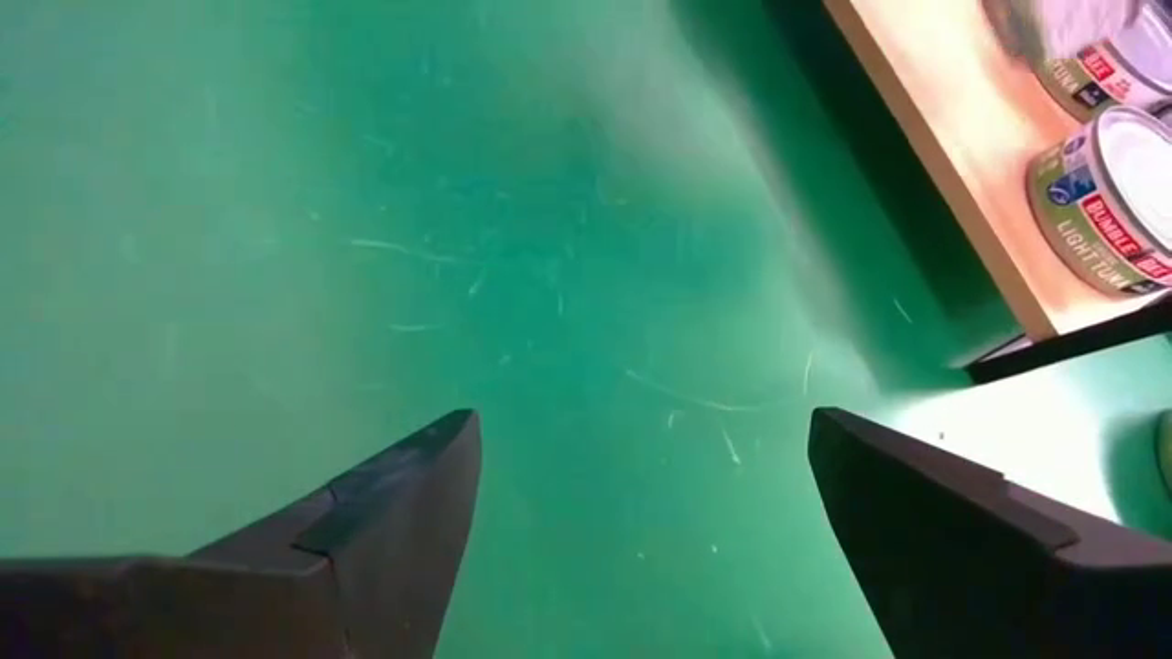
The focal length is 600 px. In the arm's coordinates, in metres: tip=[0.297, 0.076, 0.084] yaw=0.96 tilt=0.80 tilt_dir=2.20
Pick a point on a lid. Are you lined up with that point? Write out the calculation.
Lid: pixel (1132, 136)
Where the gripper would land, going straight down: (535, 492)
Error right in the image ≈ 0.255 m
Error up in the image ≈ 0.160 m
Image right, in the arm's axes = (cos(yaw), sin(yaw)) = (cos(0.96), sin(0.96)) = (0.574, 0.819)
Image up, in the arm's axes = (-sin(yaw), cos(yaw)) = (-0.819, 0.574)
Move = error right × image right + error up × image up = 0.255 × (0.574, 0.819) + 0.160 × (-0.819, 0.574) = (0.015, 0.301) m
Target = tip + move = (0.297, 0.076) + (0.015, 0.301) = (0.312, 0.377) m
Length of the move = √(0.015² + 0.301²) = 0.301 m
Lined up (within 0.02 m)? 0.301 ≥ 0.02, so no
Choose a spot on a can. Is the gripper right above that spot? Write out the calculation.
Can: pixel (1101, 176)
Where the gripper would land, going straight down: (535, 492)
Error right in the image ≈ 0.226 m
Error up in the image ≈ 0.132 m
Image right, in the arm's axes = (cos(yaw), sin(yaw)) = (cos(0.96), sin(0.96)) = (0.574, 0.819)
Image up, in the arm's axes = (-sin(yaw), cos(yaw)) = (-0.819, 0.574)
Move = error right × image right + error up × image up = 0.226 × (0.574, 0.819) + 0.132 × (-0.819, 0.574) = (0.022, 0.261) m
Target = tip + move = (0.297, 0.076) + (0.022, 0.261) = (0.319, 0.337) m
Length of the move = √(0.022² + 0.261²) = 0.262 m
Lined up (within 0.02 m)? 0.262 ≥ 0.02, so no
